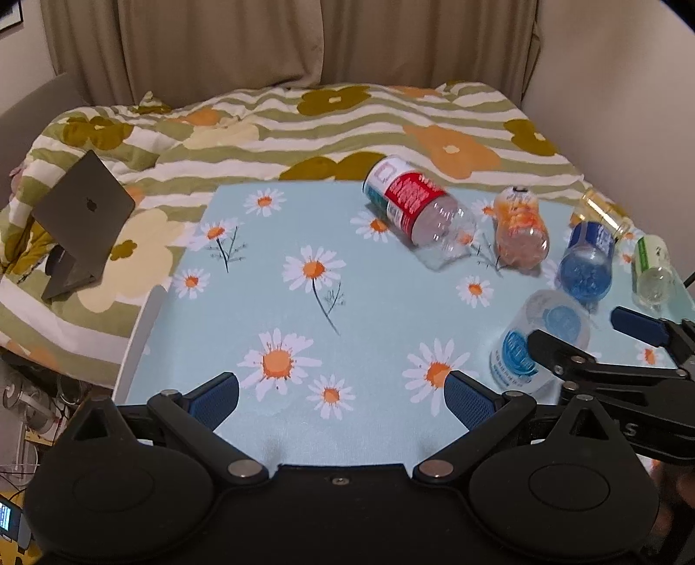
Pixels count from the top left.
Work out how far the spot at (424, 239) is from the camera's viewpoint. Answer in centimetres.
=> Somewhere near 31.0 cm.
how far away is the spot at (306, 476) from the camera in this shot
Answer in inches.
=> Roughly 2.4 in.
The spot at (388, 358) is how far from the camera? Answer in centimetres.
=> I'd estimate 26.3 cm.
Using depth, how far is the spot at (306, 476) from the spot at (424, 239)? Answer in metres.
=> About 0.284 m, straight-line.
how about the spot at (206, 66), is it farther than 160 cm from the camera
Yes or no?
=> no
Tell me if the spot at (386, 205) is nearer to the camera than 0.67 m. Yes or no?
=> yes
